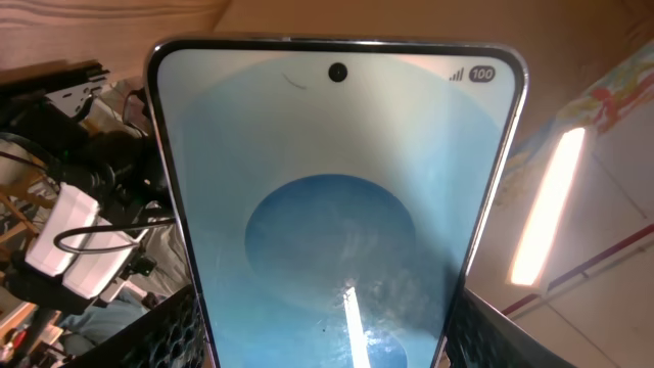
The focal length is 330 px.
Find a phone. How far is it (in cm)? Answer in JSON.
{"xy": [334, 139], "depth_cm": 6.3}
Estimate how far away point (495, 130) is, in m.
0.061
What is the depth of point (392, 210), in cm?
7.1
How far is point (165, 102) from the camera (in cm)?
6.1
